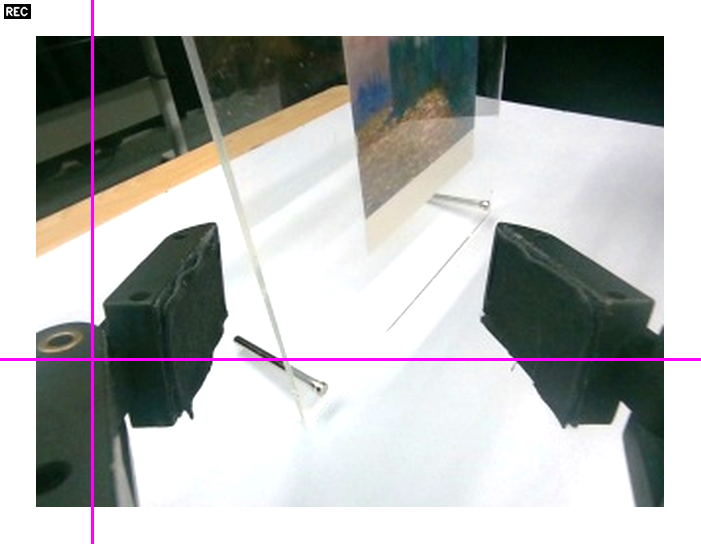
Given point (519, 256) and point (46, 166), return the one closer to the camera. point (519, 256)
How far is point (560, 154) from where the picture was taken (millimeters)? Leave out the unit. 459
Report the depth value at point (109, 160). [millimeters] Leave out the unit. 1997
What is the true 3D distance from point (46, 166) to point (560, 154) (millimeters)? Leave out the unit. 2130
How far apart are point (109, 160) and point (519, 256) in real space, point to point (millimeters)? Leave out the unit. 2312
